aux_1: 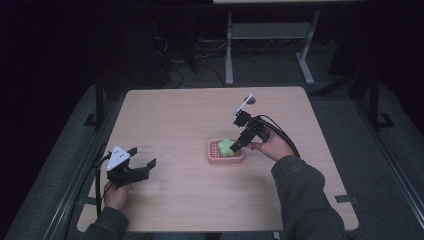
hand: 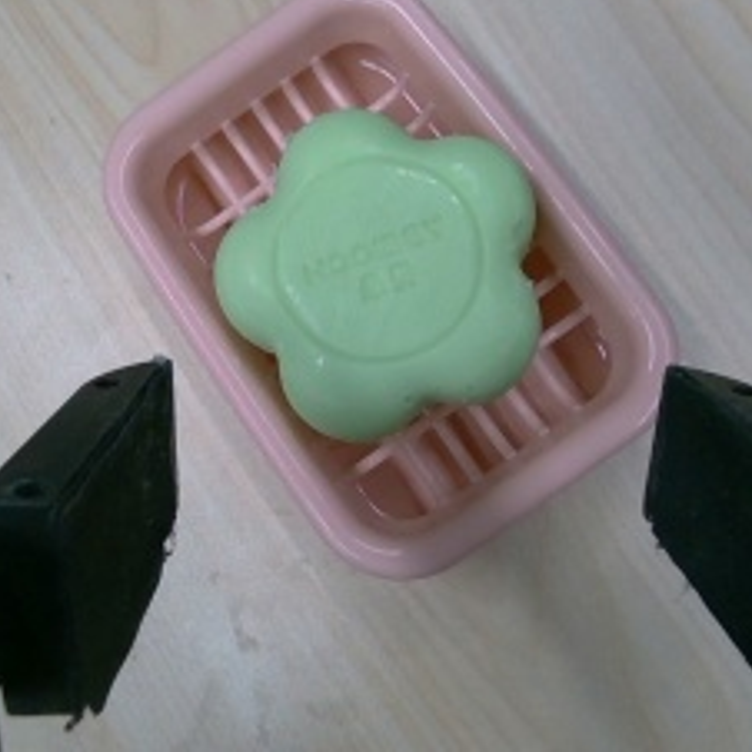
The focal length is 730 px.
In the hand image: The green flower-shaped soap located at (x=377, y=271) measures 59 millimetres across.
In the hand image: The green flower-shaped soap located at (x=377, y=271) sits 134 millimetres from the camera.
